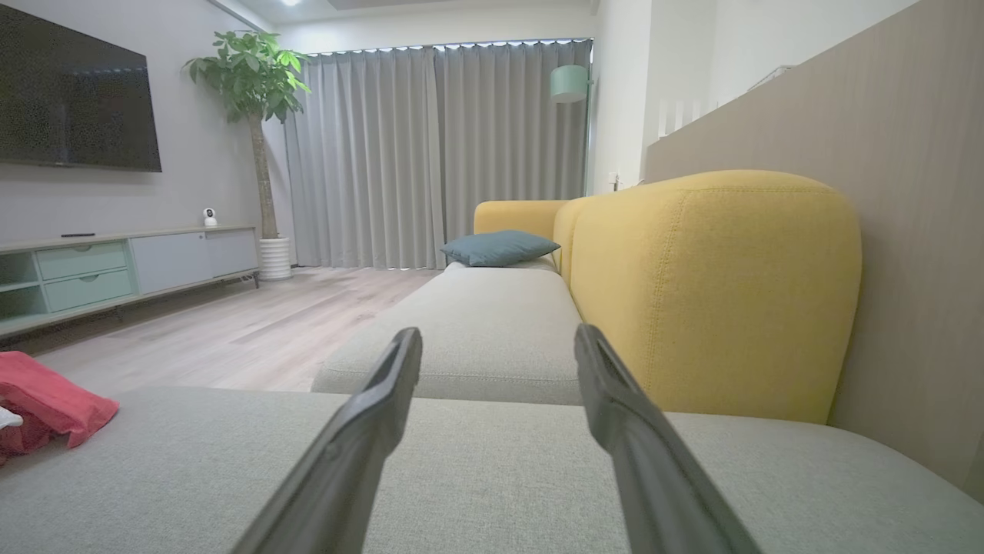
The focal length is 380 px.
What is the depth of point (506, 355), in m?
0.71
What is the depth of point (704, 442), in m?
0.41
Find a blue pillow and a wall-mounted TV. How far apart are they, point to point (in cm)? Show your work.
Blue pillow: pixel (500, 248), depth: about 180.1 cm
Wall-mounted TV: pixel (77, 112), depth: about 190.4 cm
Gap in the image plane: about 240.3 cm
Depth gap = 190.4 - 180.1 = 10.3 cm
Straight-line distance = sqrt(gap in the image plane^2 + depth gap^2) = sqrt(240.3^2 + 10.3^2) = 240.5 cm
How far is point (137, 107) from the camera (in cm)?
224.6
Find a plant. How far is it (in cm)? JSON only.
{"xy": [254, 70], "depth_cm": 284.1}
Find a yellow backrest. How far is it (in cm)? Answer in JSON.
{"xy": [716, 255], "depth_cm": 52.4}
